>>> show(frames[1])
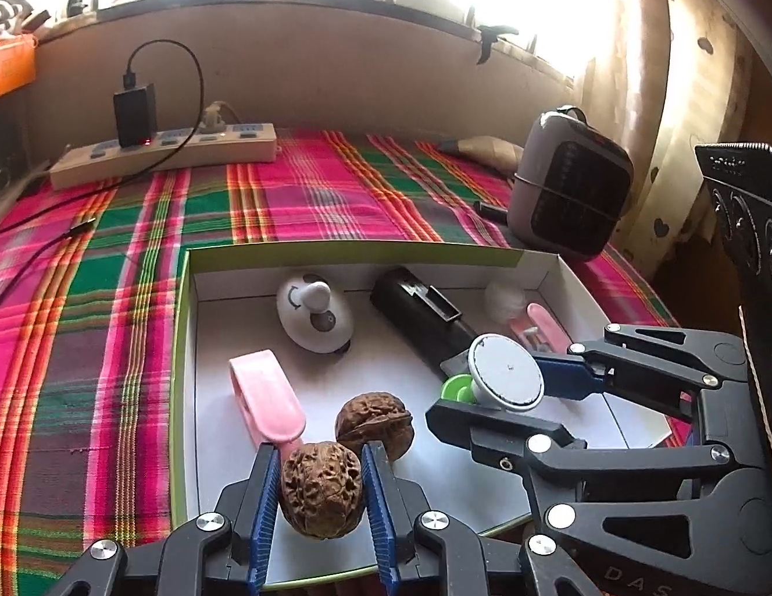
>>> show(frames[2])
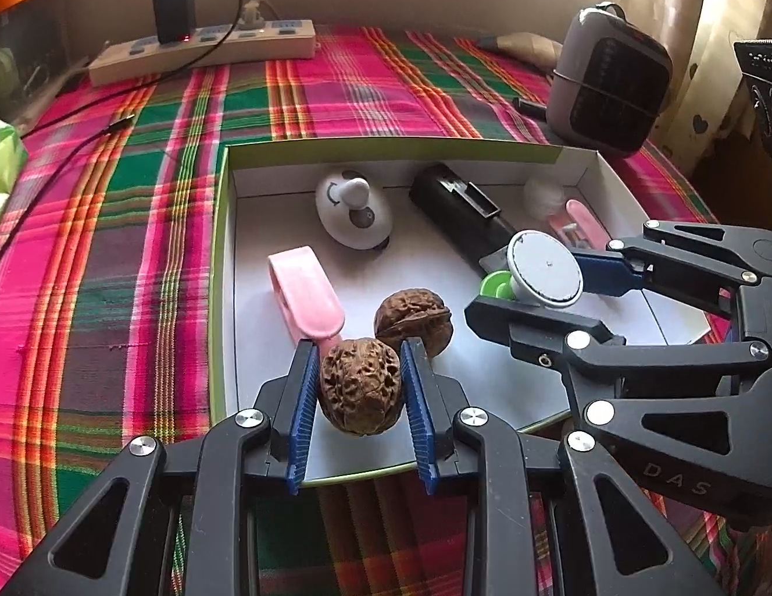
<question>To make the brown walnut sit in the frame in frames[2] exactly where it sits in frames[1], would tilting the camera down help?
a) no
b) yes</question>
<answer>a)</answer>
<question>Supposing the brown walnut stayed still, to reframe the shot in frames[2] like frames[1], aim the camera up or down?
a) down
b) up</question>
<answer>b)</answer>
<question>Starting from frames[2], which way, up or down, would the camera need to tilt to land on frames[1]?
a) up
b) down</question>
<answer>a)</answer>
